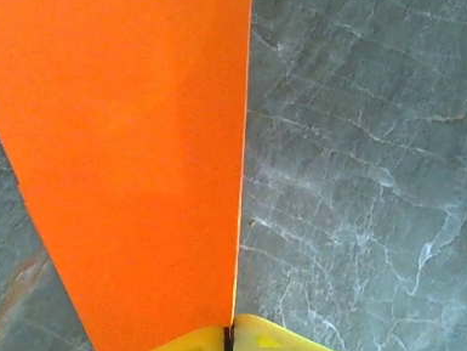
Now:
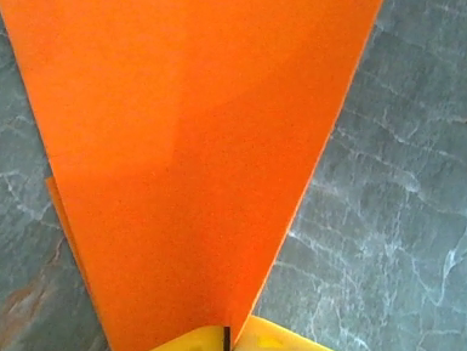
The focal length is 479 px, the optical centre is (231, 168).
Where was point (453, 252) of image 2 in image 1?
[429, 244]
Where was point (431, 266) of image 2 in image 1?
[405, 257]
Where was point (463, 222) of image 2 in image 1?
[442, 217]
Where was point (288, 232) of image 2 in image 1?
[259, 221]
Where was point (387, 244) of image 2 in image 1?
[359, 235]
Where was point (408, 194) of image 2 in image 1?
[382, 189]
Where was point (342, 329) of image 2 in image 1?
[310, 311]
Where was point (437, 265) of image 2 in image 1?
[411, 256]
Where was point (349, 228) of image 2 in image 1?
[321, 219]
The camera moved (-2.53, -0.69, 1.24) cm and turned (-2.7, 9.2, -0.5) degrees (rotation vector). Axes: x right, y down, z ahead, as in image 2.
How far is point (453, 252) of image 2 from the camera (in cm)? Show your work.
Match in image 1: (429, 244)
Lens distortion: small
With the camera's turn undone = (429, 244) rotated by (2.7, -9.2, 0.5) degrees = (342, 219)
Parallax in x = 342 − 453 = -111 px
Pixels from centre = 342 − 231 = 111 px
Depth = (focal length × move right − pixels from centre × move ahead) / parallax = (479 × (-2.53) − 111 × 1.24) / (-111) = (-1211.87 − 137.64) / (-111) = -1349.51 / (-111) = 12.2 cm
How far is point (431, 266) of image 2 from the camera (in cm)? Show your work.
Match in image 1: (405, 257)
Lens distortion: small
With the camera's turn undone = (405, 257) rotated by (2.7, -9.2, 0.5) degrees = (320, 232)
Parallax in x = 320 − 431 = -111 px
Pixels from centre = 320 − 231 = 89 px
Depth = (focal length × move right − pixels from centre × move ahead) / parallax = (479 × (-2.53) − 89 × 1.24) / (-111) = (-1211.87 − 110.36) / (-111) = -1322.23 / (-111) = 11.9 cm
